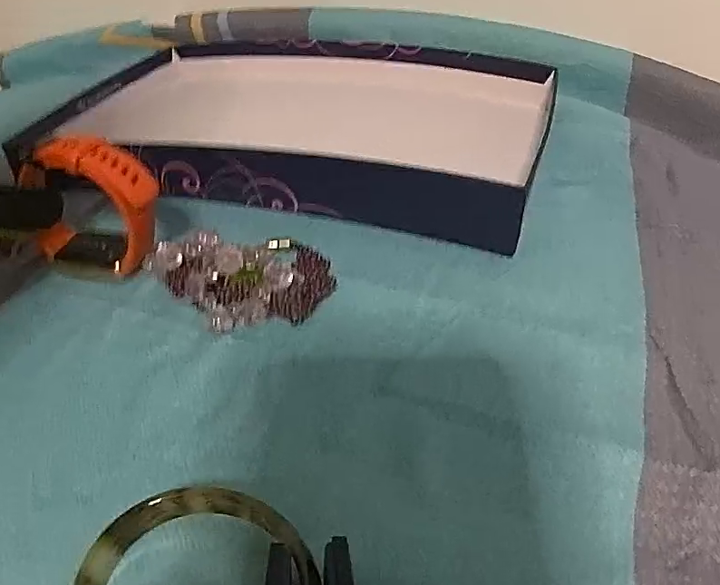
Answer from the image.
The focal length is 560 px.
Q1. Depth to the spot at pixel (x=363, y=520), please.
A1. Approximately 5.2 inches.

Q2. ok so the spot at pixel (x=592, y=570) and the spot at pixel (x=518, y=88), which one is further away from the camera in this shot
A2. The spot at pixel (x=518, y=88).

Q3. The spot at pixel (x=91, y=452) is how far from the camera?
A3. Approximately 5.9 inches.

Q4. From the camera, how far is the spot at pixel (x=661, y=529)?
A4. Approximately 4.9 inches.

